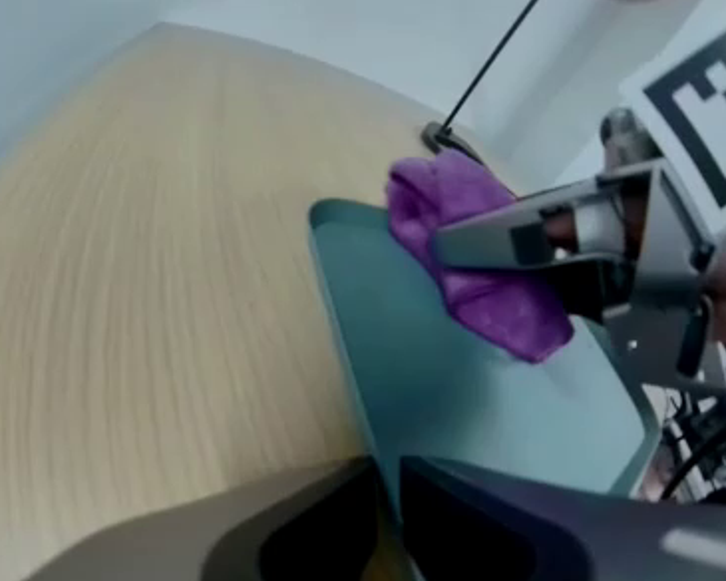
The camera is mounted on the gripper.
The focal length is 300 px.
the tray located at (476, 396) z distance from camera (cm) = 15.4
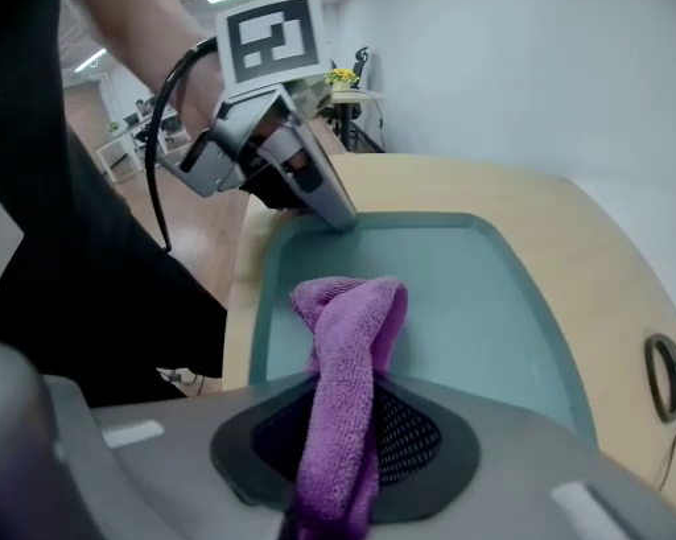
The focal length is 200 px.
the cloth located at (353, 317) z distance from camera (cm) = 10.5
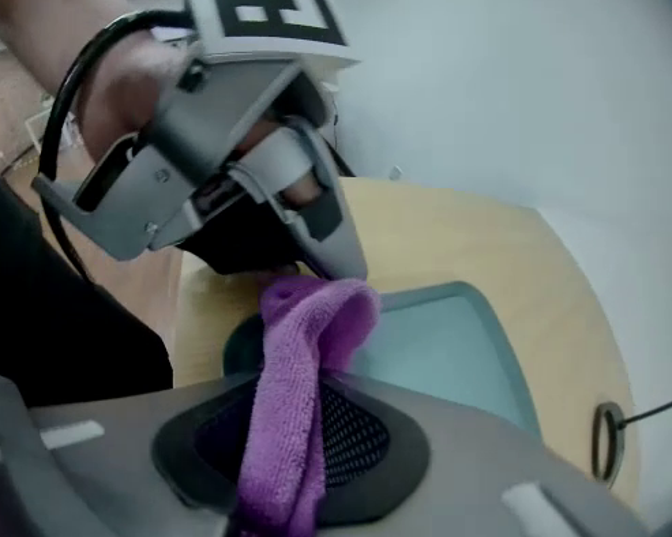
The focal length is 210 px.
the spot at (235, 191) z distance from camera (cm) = 9.5
